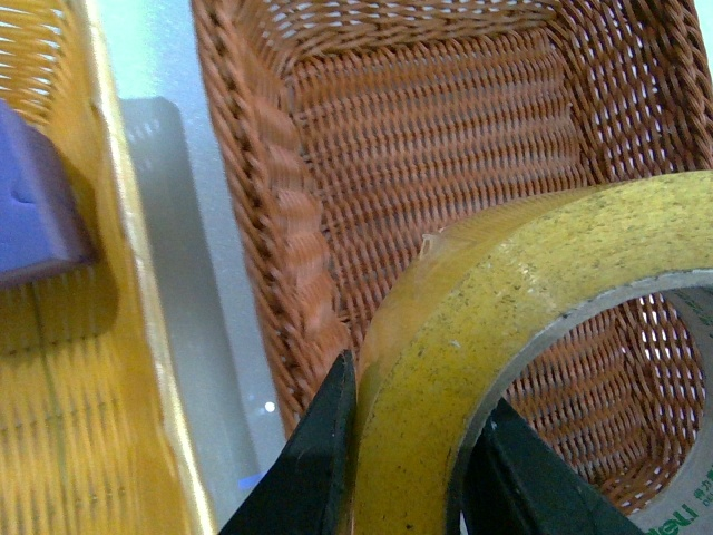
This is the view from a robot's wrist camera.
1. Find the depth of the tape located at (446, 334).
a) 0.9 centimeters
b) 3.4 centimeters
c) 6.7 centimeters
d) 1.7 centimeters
c
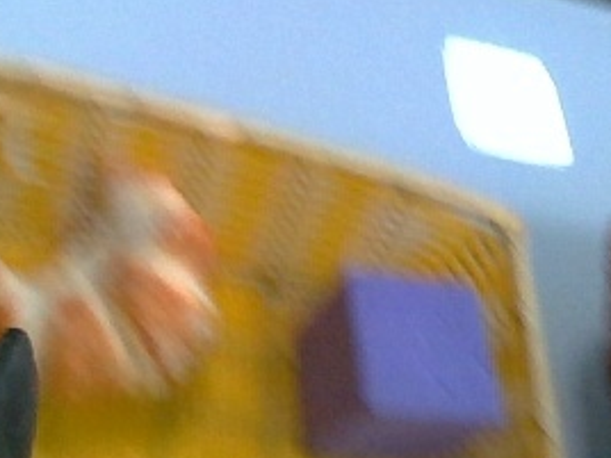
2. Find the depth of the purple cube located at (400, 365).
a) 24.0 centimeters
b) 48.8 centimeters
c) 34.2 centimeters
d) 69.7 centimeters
c
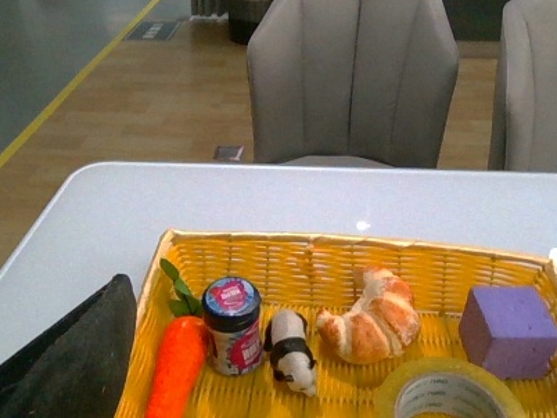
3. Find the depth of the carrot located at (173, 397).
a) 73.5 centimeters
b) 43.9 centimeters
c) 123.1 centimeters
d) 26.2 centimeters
b
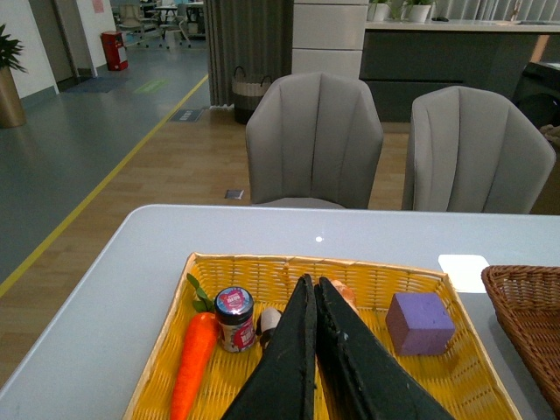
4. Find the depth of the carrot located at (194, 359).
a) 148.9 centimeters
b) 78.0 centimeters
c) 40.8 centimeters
c
